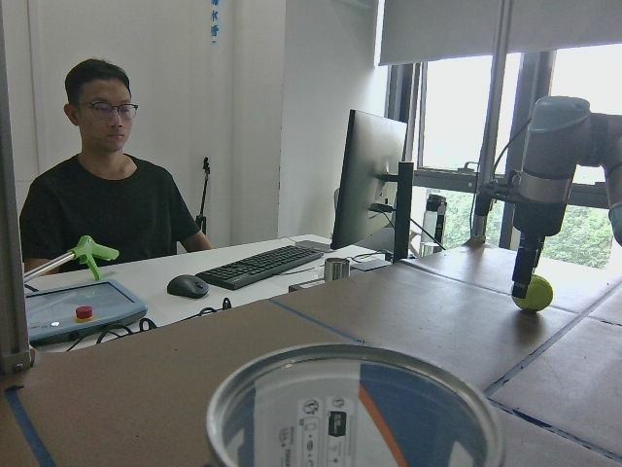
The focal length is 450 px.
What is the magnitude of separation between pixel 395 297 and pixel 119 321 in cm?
53.5

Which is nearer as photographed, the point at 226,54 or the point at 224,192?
the point at 226,54

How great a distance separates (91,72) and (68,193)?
356mm

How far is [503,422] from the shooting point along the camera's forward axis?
0.473 meters

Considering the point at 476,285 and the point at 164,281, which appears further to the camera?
the point at 164,281

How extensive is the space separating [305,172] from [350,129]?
1.545 meters

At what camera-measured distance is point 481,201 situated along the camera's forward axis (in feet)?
2.301

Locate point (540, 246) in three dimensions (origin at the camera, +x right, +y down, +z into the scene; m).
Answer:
(0.342, 0.016, 0.674)

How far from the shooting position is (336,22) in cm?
248.7

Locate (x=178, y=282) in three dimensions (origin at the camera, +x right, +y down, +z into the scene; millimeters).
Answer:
(-320, 111, 1086)

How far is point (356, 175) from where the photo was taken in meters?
1.047

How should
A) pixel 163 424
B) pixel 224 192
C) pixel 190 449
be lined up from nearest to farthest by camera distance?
pixel 190 449, pixel 163 424, pixel 224 192

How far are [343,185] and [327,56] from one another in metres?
1.711

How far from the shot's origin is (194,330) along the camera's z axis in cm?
66.1

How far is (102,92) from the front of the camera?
1.300 meters

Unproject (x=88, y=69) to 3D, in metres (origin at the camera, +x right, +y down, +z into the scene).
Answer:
(-0.641, -0.480, 1.300)

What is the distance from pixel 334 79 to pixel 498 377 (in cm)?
225.6

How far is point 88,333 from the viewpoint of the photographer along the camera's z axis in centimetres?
84.1

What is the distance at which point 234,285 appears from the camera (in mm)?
1140

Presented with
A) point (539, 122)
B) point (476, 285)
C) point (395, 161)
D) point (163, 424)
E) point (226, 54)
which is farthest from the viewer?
point (226, 54)

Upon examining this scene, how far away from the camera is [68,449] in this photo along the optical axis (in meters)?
0.402

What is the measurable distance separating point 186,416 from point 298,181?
2.096 metres

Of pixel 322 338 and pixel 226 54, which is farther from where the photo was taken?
pixel 226 54
